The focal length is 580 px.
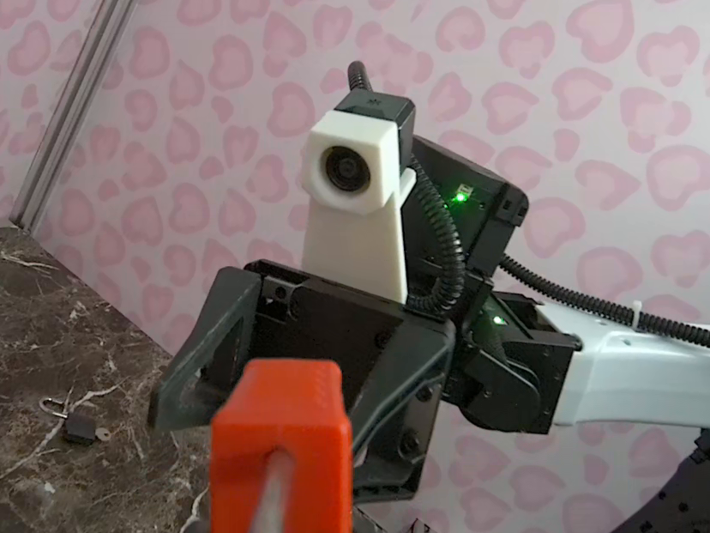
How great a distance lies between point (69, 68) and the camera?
0.77 meters

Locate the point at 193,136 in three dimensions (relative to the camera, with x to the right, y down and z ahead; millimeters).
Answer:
(-241, -179, 812)

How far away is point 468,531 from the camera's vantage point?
843 mm

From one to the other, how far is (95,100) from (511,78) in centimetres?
59.5

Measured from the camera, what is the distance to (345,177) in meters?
0.23

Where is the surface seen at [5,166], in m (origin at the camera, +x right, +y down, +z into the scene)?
(-0.506, -0.134, 0.764)

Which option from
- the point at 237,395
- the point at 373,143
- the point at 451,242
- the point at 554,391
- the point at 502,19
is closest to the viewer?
the point at 237,395

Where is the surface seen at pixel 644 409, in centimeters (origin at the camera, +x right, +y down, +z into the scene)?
(16.5, 7.6, 37.1)

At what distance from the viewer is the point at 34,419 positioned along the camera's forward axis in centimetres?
54.8

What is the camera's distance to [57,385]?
0.60 meters

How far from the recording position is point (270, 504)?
0.08 meters

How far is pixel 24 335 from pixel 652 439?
2.523 feet

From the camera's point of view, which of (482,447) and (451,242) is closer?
(451,242)

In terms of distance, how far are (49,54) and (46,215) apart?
255 millimetres

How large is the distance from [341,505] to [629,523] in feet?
1.54

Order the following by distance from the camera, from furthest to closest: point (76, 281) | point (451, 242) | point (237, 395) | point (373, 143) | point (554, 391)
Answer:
1. point (76, 281)
2. point (554, 391)
3. point (451, 242)
4. point (373, 143)
5. point (237, 395)

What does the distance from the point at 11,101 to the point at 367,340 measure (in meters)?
0.70

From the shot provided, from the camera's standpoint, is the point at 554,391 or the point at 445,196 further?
the point at 554,391

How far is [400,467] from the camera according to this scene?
0.24m

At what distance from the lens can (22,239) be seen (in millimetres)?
783

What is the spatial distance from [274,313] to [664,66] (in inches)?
25.09

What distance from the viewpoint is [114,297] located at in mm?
875
